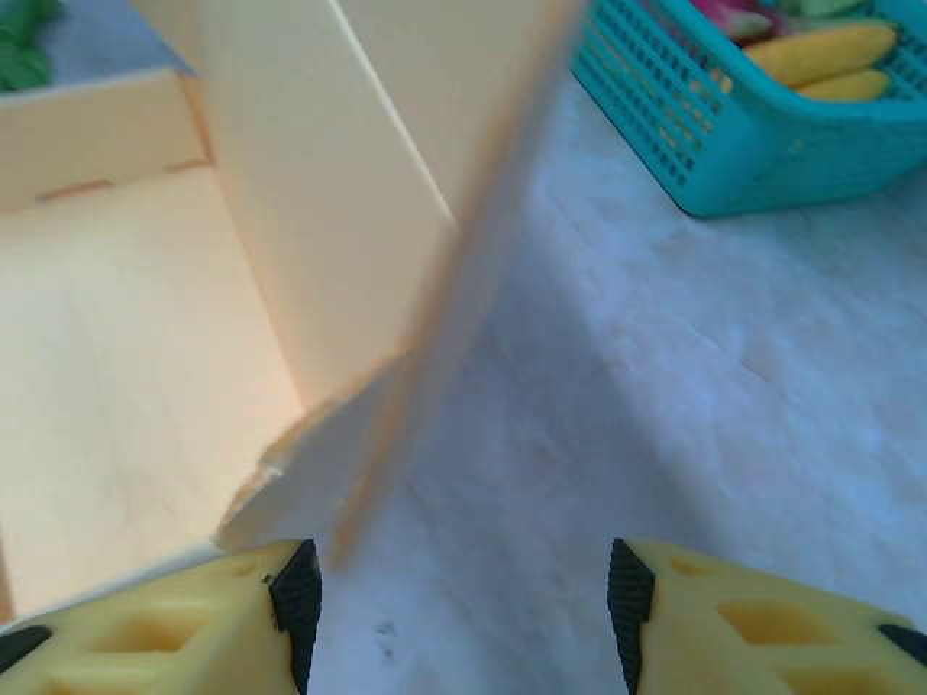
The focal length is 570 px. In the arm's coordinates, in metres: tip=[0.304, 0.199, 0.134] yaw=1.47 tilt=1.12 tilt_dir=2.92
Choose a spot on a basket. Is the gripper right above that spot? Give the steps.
Basket: at (732, 144)
Going straight down, the gripper lands at: (376, 678)
Gap right in the image ~ 0.166 m
Gap up in the image ~ 0.257 m
Image right, in the arm's axes = (cos(yaw), sin(yaw)) = (cos(1.47), sin(1.47)) = (0.101, 0.995)
Image up, in the arm's axes = (-sin(yaw), cos(yaw)) = (-0.995, 0.101)
Move = gap right * image right + gap up * image up = 0.166 * (0.101, 0.995) + 0.257 * (-0.995, 0.101) = (-0.239, 0.191) m
Goal = tip + move = (0.304, 0.199) + (-0.239, 0.191) = (0.065, 0.390) m
Length of the move = sqrt((-0.239)**2 + 0.191**2) = 0.306 m
Lined up (within 0.02 m)? 0.306 >= 0.02, so no
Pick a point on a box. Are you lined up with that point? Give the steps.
Box: at (171, 257)
Going straight down, the gripper lands at: (376, 678)
Gap right in the image ~ -0.108 m
Gap up in the image ~ 0.159 m
Image right, in the arm's axes = (cos(yaw), sin(yaw)) = (cos(1.47), sin(1.47)) = (0.101, 0.995)
Image up, in the arm's axes = (-sin(yaw), cos(yaw)) = (-0.995, 0.101)
Move = gap right * image right + gap up * image up = -0.108 * (0.101, 0.995) + 0.159 * (-0.995, 0.101) = (-0.169, -0.091) m
Goal = tip + move = (0.304, 0.199) + (-0.169, -0.091) = (0.135, 0.108) m
Length of the move = sqrt((-0.169)**2 + (-0.091)**2) = 0.192 m
Lined up (within 0.02 m)? 0.192 >= 0.02, so no
